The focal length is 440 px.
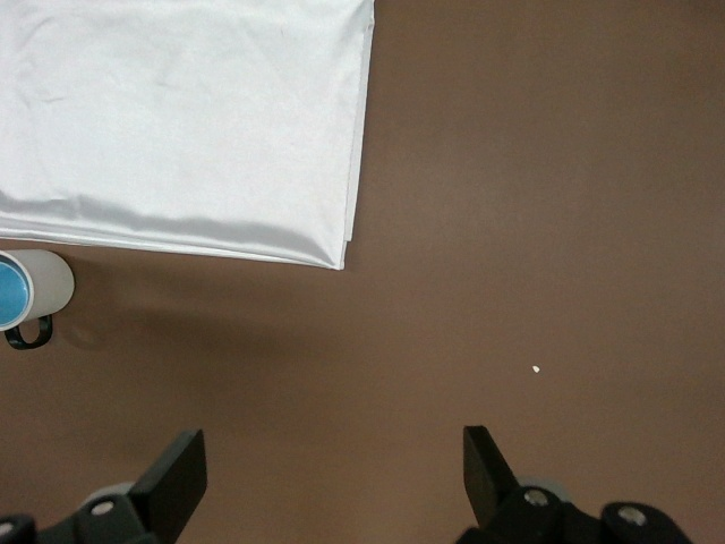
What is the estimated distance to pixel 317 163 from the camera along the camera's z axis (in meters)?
0.566

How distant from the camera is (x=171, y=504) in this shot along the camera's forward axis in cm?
12.2

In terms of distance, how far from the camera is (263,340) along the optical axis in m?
0.585

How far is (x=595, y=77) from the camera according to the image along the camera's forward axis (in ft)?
1.856

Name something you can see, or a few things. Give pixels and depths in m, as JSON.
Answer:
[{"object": "mug", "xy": [51, 278], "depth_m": 0.528}]

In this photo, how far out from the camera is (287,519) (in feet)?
1.985

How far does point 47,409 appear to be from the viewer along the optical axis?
588 millimetres

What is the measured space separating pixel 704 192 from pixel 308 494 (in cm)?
67.4

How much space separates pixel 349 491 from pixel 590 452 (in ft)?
1.115

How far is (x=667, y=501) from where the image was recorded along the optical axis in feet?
2.006

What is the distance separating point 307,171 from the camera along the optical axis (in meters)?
0.566

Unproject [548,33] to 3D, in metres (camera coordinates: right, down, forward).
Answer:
(0.237, -0.310, 0.560)

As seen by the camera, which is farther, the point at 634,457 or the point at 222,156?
the point at 634,457

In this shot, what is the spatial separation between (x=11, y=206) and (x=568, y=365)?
75.9 cm

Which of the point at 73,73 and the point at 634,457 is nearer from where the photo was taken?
the point at 73,73

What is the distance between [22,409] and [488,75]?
2.507ft

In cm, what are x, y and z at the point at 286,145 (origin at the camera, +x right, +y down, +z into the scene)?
(-10.2, -16.5, 56.4)
